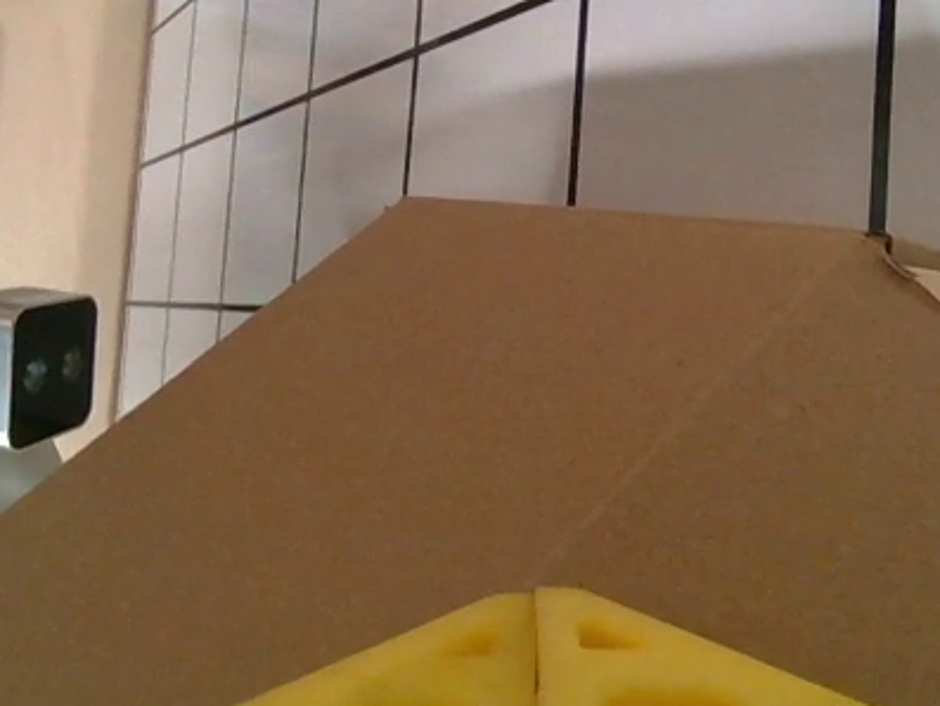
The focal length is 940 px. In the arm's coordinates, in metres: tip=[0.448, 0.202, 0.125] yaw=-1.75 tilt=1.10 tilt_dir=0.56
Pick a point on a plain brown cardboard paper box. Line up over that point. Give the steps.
Plain brown cardboard paper box: pixel (723, 427)
Spot straight below the gripper: (682, 628)
Gap right in the picture ≈ 0.000 m
Gap up in the picture ≈ 0.023 m
Picture right, in the arm's axes = (cos(yaw), sin(yaw)) = (cos(-1.75), sin(-1.75)) = (-0.178, -0.984)
Picture up, in the arm's axes = (-sin(yaw), cos(yaw)) = (0.984, -0.178)
Move = gap right × picture right + gap up × picture up = 0.000 × (-0.178, -0.984) + 0.023 × (0.984, -0.178) = (0.023, -0.004) m
New position = tip + move = (0.448, 0.202) + (0.023, -0.004) = (0.471, 0.198) m
Distance to move = √(0.023² + (-0.004)²) = 0.023 m
Lined up already (within 0.02 m)? 0.023 ≥ 0.02, so no
